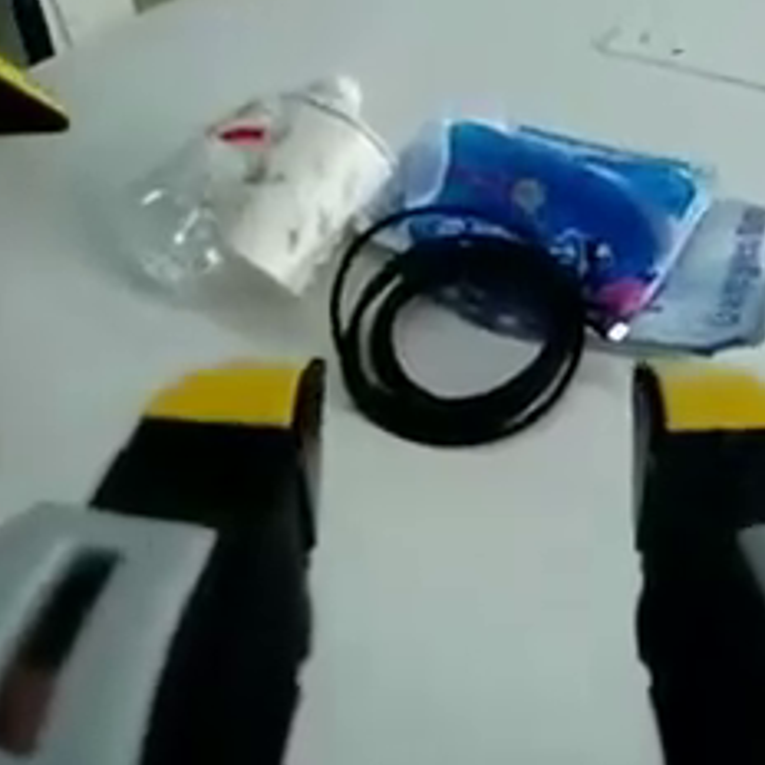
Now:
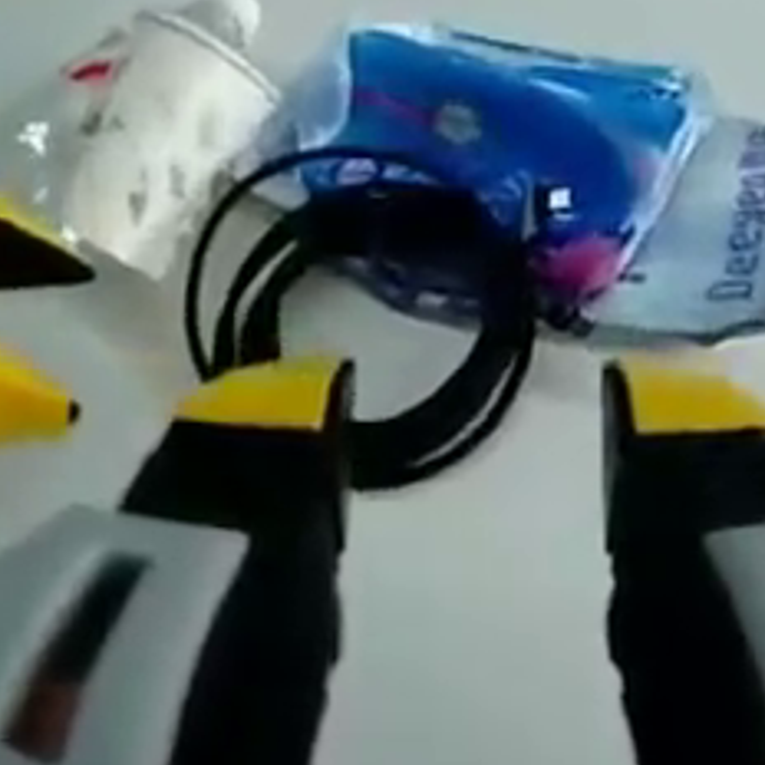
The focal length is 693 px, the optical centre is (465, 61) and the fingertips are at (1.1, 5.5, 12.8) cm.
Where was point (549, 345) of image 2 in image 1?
[594, 351]
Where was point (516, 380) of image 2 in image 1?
[570, 373]
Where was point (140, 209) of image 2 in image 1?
[294, 241]
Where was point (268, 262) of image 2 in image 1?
[382, 290]
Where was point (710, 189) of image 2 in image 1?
[712, 249]
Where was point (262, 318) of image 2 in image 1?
[382, 327]
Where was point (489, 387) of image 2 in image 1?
[551, 376]
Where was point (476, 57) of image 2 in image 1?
[543, 146]
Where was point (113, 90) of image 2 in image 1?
[273, 152]
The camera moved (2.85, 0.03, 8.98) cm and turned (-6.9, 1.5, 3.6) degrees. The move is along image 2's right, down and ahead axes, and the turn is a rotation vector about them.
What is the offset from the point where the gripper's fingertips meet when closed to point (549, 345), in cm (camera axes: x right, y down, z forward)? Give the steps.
In image 1: (594, 351)
Lens distortion: too large to triangulate
Depth: about 20.6 cm
Right of the camera: about 2.7 cm
Down from the camera: about 9.0 cm
From the fingertips = (right, down, depth) - fingertips = (2.7, 9.0, 20.6) - (1.1, 5.5, 12.8) = (1.6, 3.5, 7.8) cm
Between the fingers? no
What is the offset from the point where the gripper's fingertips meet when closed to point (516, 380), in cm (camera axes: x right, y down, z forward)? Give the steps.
In image 1: (570, 373)
Lens distortion: too large to triangulate
Depth: about 18.5 cm
Right of the camera: about 1.5 cm
Down from the camera: about 9.3 cm
From the fingertips = (right, down, depth) - fingertips = (1.5, 9.3, 18.5) - (1.1, 5.5, 12.8) = (0.4, 3.8, 5.7) cm
Between the fingers? no
